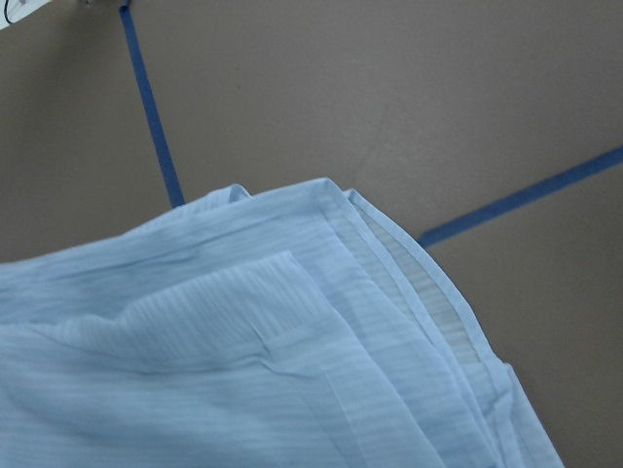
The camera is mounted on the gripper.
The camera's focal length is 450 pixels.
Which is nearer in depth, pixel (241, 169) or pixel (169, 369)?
Pixel (169, 369)

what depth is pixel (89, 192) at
Around 341 millimetres

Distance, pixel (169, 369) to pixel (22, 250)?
Around 160 millimetres

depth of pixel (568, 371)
Around 228 millimetres

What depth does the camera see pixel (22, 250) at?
Around 328 millimetres

